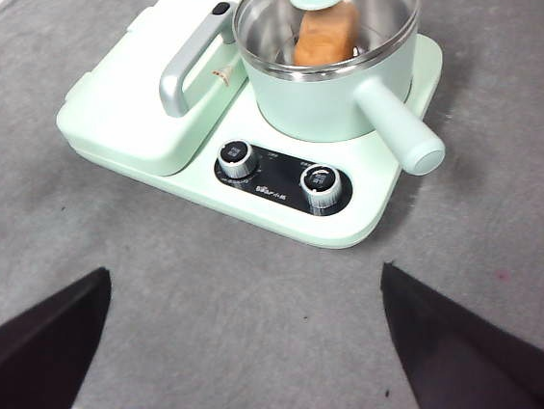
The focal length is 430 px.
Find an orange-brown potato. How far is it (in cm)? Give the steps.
Position in the image: (328, 30)
Endpoints: (299, 33), (356, 33)
Size in the image = 356 − 299 = 57 px
Actual size ≈ 5.2 cm
Depth = focal length × actual size / size in the image = 430 × 5.2 / 57 = 39.2 cm
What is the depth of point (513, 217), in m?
0.379
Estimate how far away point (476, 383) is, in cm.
8.0
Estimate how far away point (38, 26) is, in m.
0.771
